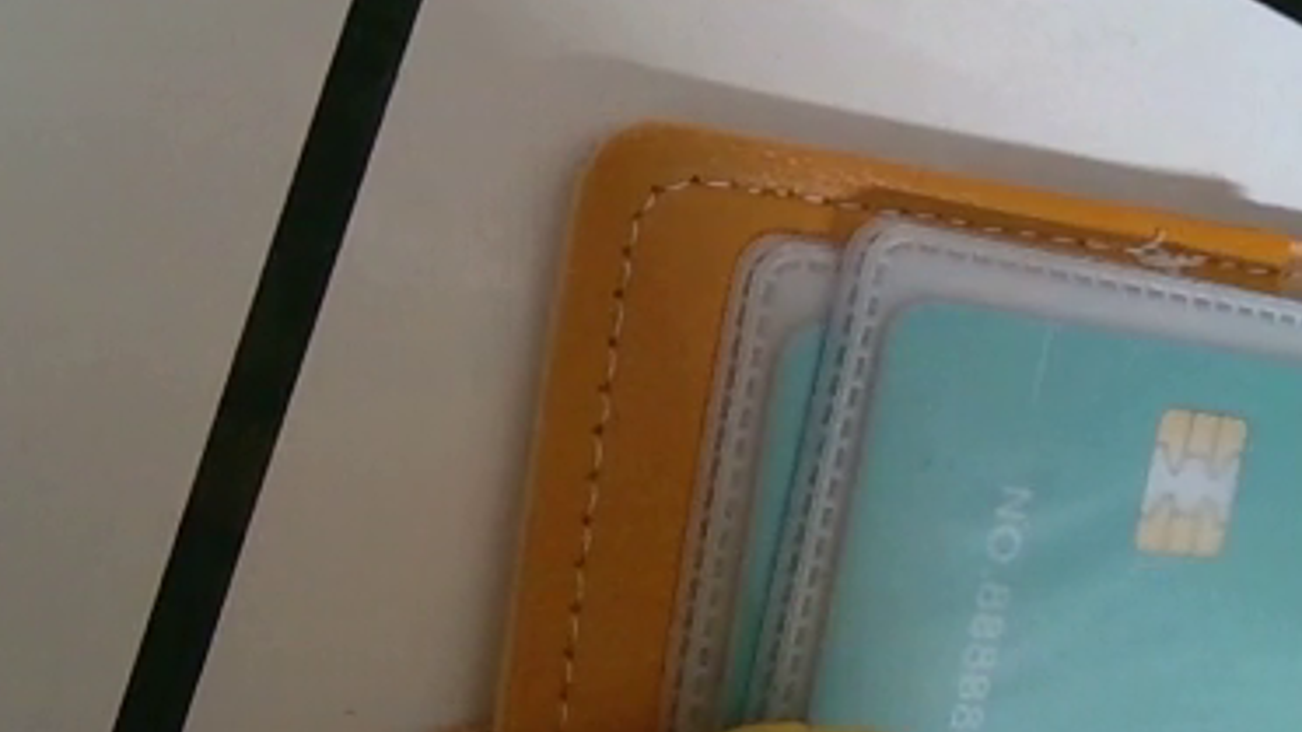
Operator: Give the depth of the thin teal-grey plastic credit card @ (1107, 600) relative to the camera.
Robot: That's 103 millimeters.
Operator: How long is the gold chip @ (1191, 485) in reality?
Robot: It measures roughly 11 millimeters.
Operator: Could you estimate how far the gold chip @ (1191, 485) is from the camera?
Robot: Estimated at 105 millimeters.
